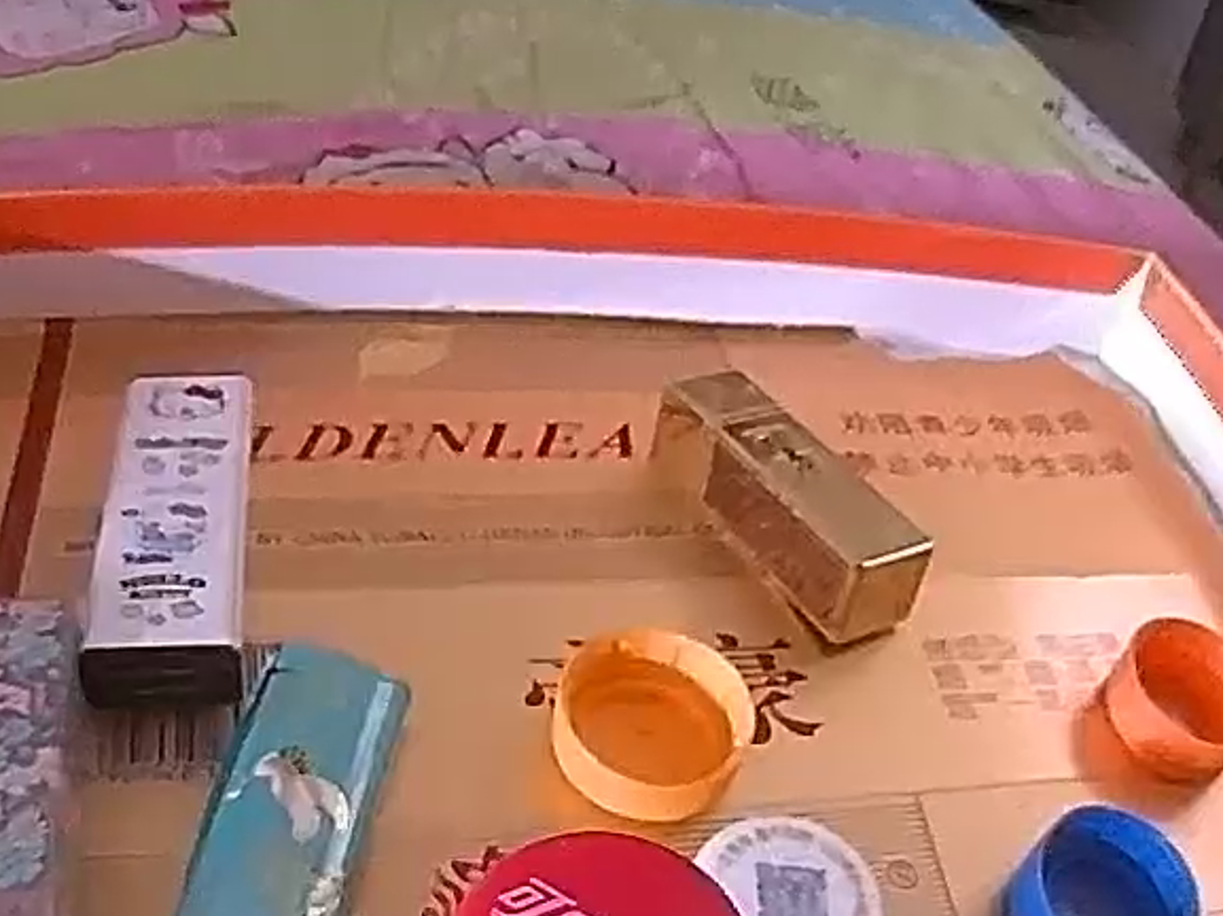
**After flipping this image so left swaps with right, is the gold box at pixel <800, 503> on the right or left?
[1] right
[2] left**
2

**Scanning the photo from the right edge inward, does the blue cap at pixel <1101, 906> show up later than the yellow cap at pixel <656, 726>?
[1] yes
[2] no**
2

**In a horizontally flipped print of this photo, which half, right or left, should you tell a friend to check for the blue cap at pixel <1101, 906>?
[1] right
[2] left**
2

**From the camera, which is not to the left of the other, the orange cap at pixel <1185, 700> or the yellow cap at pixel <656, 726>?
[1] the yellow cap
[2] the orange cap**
2

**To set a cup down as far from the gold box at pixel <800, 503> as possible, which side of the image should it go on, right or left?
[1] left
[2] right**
1

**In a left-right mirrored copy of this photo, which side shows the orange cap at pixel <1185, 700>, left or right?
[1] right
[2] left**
2

